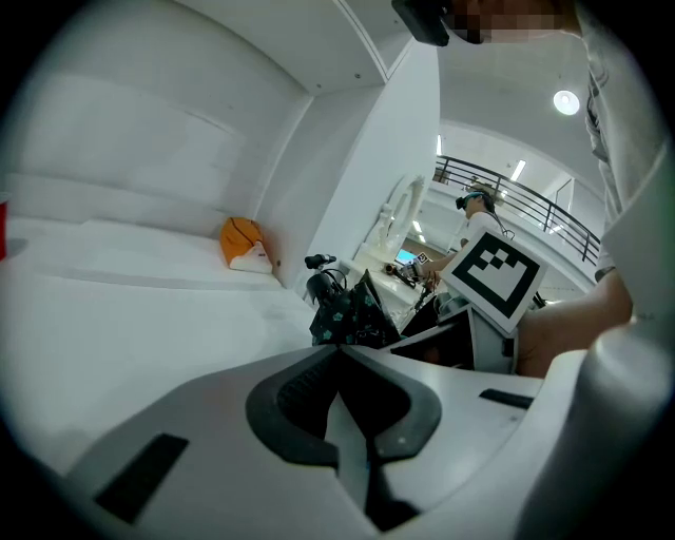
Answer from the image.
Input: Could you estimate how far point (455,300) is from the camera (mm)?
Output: The depth is 119 mm.
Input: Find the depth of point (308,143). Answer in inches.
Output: Roughly 13.7 in from the viewpoint.
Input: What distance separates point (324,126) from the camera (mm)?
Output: About 322 mm.
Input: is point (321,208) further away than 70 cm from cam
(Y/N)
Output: N.
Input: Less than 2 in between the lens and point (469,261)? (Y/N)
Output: N.
